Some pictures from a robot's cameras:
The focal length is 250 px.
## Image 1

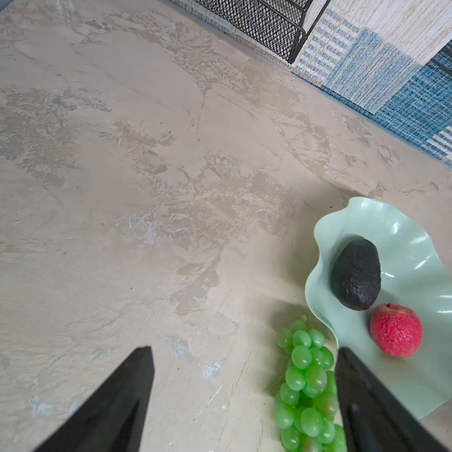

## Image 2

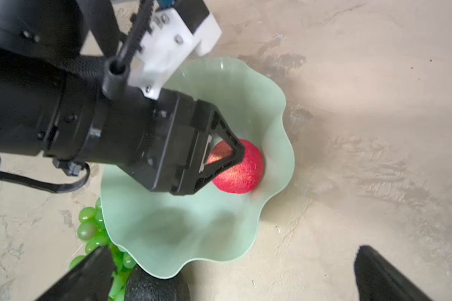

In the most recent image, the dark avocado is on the left.
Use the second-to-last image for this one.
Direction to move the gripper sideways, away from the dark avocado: left.
